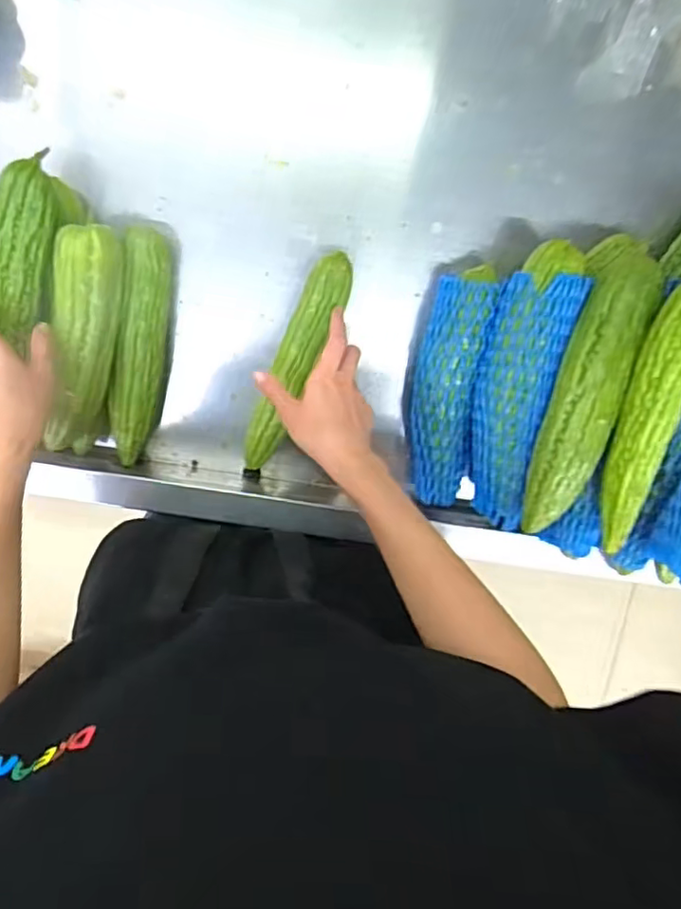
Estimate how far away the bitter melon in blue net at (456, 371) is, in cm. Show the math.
Edges: (465, 270), (423, 504)
True size ≈ 24.1 cm
Size in pixels = √((465 - 423)² + (504 - 270)²) = 238 px
Focal length ≈ 610 px
Distance from the camera = focal length · true size / size in pixels = 610 · 24.1 / 238 = 61.8 cm
